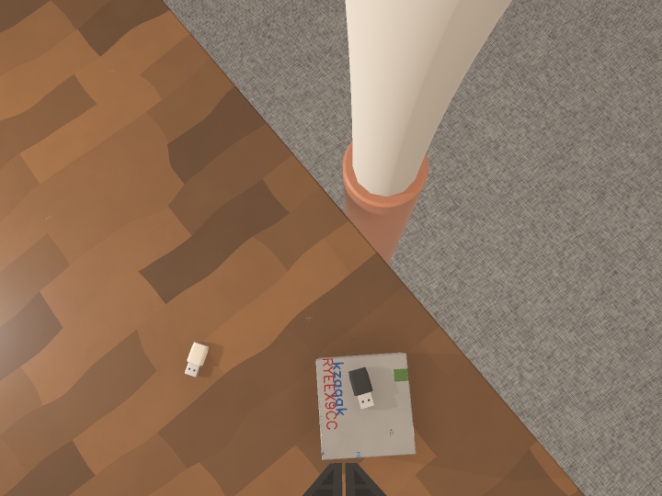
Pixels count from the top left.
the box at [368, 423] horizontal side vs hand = right
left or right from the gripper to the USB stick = right
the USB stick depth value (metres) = 0.436
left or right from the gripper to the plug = left
